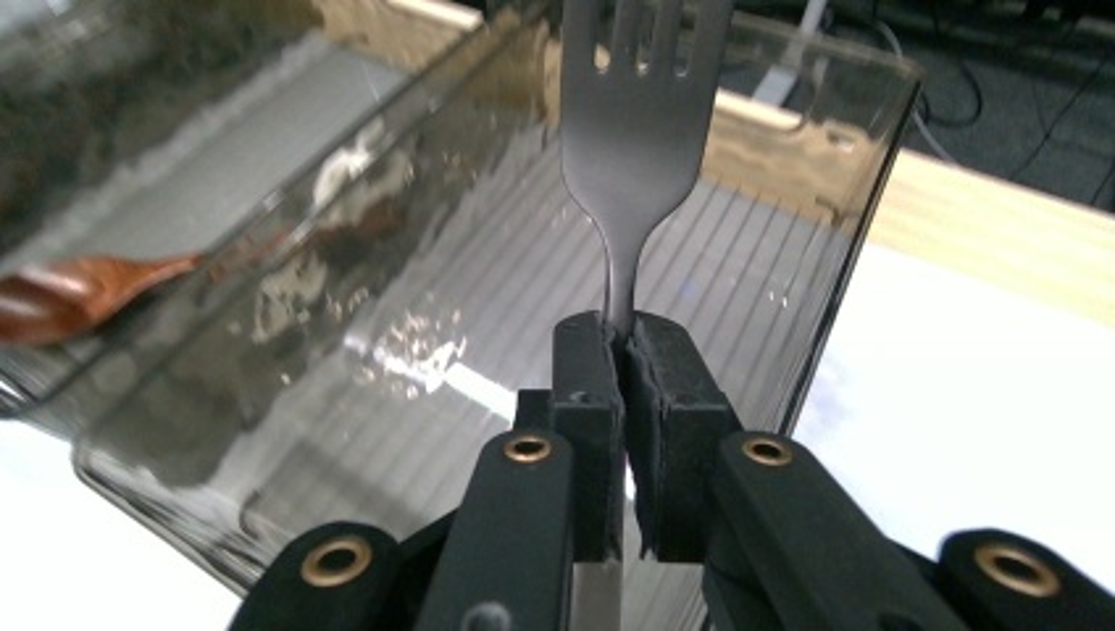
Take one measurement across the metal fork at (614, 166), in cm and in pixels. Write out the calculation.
Real size ≈ 2.1 cm
Endpoints: (563, 165), (697, 170)
Apparent size = √((697 − 563)² + (170 − 165)²) = 134 px
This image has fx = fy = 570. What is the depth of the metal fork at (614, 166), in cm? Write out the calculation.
Distance from the camera = focal length × real size / apparent size = 570 × 2.1 / 134 = 8.9 cm
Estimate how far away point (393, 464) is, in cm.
21.4
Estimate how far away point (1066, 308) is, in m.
0.261
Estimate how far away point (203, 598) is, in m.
0.190
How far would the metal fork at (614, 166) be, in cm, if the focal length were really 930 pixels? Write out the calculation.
Distance from the camera = focal length × real size / apparent size = 930 × 2.1 / 134 = 14.6 cm
